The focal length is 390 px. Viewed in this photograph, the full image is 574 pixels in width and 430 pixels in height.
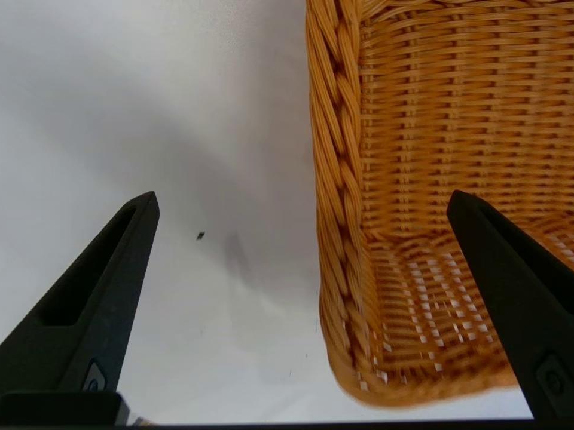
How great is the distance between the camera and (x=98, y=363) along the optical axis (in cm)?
7.6

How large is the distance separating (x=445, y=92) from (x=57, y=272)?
0.746ft

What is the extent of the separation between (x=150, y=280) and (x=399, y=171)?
152 mm

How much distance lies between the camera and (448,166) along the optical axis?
216mm

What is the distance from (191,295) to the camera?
0.22 meters

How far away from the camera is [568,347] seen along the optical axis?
0.240 feet

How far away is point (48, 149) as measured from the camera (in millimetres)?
185

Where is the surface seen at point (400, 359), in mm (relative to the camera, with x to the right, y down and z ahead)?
(50, 64, 169)

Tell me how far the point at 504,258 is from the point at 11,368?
0.10 metres

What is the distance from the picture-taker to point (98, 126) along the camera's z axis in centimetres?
18.6

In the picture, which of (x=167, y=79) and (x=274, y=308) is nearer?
(x=167, y=79)

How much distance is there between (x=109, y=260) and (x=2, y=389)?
0.113 ft

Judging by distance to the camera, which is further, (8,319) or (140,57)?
(8,319)

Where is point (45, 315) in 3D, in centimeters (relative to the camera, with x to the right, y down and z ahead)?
(-4.8, 2.0, 7.5)

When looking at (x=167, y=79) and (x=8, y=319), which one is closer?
(x=167, y=79)

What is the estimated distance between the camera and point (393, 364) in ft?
0.55

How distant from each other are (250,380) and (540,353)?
20.4 cm

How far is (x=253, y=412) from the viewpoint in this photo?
26.1cm

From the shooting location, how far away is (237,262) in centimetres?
22.4

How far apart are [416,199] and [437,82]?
6.3cm

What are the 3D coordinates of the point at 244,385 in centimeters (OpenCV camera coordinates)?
(-2.8, 11.3, 25.2)
